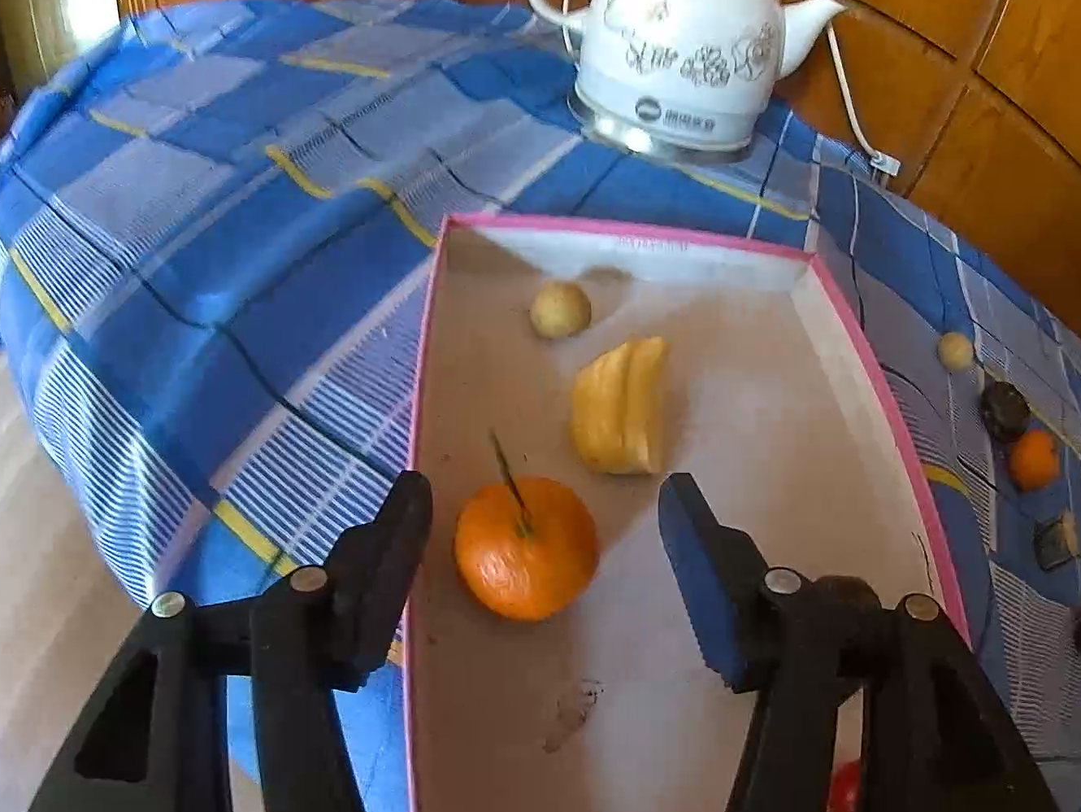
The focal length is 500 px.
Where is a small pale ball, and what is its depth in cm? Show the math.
Location: (562, 309)
Edges: (529, 315), (589, 302)
Apparent span = sqrt((589 - 529)**2 + (315 - 302)**2) = 61 px
True span ~ 2.4 cm
Distance from the camera = focal length * true span / apparent span = 500 * 2.4 / 61 = 19.7 cm
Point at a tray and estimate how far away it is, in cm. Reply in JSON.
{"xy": [585, 724], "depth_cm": 11.6}
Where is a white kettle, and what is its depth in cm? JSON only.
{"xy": [689, 37], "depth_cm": 26.1}
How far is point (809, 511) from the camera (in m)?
0.169
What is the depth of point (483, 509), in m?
0.125
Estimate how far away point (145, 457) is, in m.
0.127
